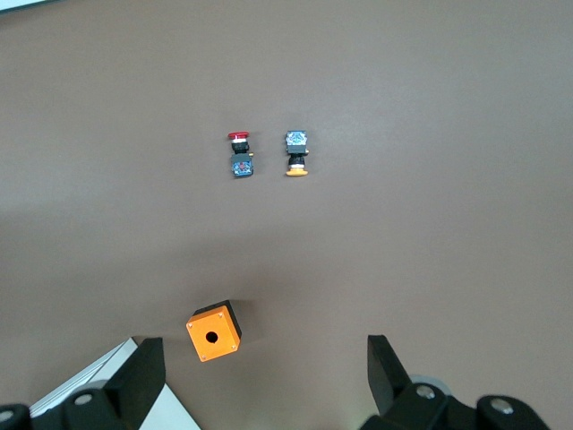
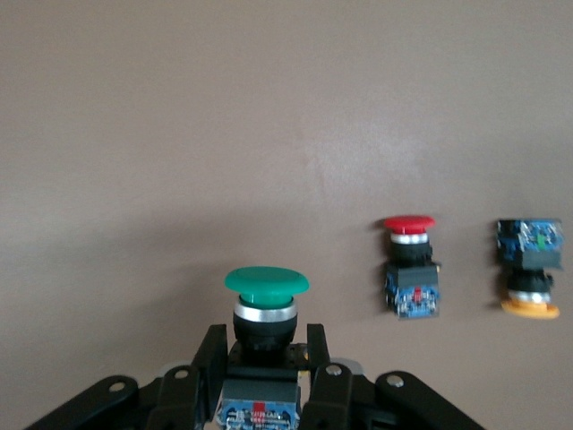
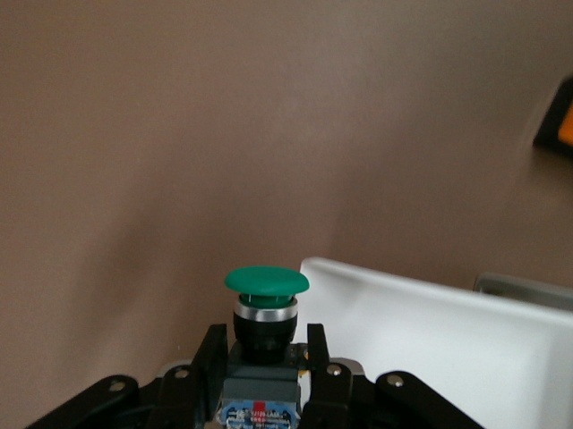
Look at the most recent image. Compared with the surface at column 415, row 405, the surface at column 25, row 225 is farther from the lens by 25cm.
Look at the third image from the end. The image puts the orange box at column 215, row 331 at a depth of 62cm.
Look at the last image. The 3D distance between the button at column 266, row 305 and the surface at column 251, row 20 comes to 30cm.
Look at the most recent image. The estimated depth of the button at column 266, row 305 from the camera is 15cm.
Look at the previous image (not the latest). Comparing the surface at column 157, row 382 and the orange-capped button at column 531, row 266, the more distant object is the orange-capped button at column 531, row 266.
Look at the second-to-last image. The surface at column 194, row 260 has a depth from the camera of 28cm.
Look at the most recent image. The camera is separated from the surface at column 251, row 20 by 34cm.
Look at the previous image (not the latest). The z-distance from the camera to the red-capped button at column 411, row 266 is 27cm.
